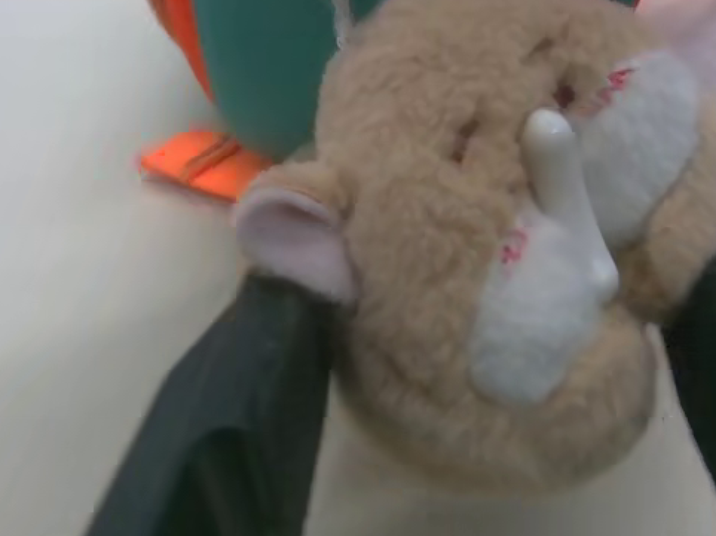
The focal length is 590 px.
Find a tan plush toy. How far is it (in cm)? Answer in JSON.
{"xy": [501, 220], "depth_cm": 7.3}
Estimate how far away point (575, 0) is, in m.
0.087
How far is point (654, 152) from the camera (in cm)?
8.0
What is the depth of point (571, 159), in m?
0.075
